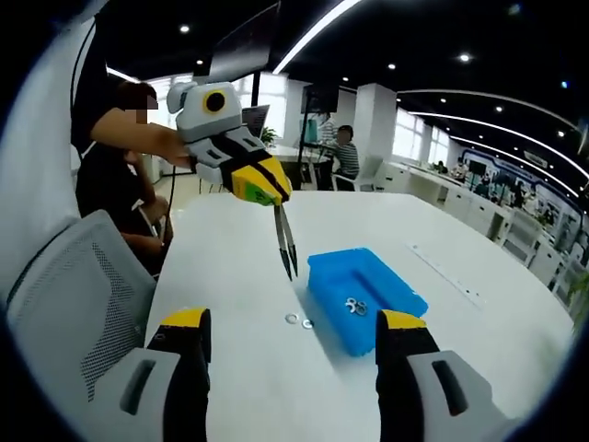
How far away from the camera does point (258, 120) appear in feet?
2.512

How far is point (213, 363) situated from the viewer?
0.549 ft

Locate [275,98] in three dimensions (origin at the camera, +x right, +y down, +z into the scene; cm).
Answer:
(-45.0, -288.0, 373.4)

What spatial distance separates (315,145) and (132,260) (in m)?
1.835

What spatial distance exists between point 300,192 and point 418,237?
48.1 centimetres

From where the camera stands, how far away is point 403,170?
106.79 inches

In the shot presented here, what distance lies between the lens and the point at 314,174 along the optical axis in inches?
93.59

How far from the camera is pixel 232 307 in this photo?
25.2 cm

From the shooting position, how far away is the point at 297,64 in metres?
3.199

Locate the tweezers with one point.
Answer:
(287, 241)

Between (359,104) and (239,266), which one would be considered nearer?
(239,266)

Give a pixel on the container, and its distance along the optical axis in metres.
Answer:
(368, 290), 0.304 metres

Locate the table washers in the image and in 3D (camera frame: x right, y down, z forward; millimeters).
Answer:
[293,319], at (-3, 130, 246)

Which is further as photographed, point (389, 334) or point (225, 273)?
point (225, 273)

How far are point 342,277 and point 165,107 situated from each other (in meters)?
4.929

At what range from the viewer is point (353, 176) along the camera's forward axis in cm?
212.9

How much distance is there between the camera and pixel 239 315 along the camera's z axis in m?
0.241

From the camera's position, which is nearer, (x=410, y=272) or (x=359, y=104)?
(x=410, y=272)

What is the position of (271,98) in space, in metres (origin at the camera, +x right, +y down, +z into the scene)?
(-0.552, -2.869, 3.711)

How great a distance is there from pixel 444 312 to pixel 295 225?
16.20 inches
